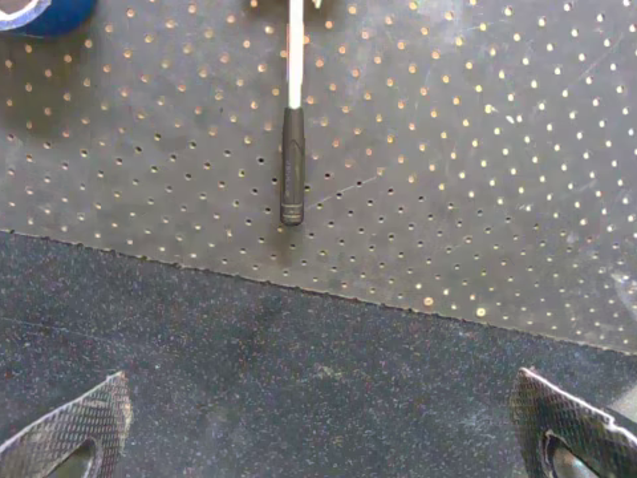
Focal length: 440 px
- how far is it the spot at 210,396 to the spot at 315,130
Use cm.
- 19.4 cm
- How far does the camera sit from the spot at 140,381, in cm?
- 26.1 cm
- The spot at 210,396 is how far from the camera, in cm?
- 26.5 cm
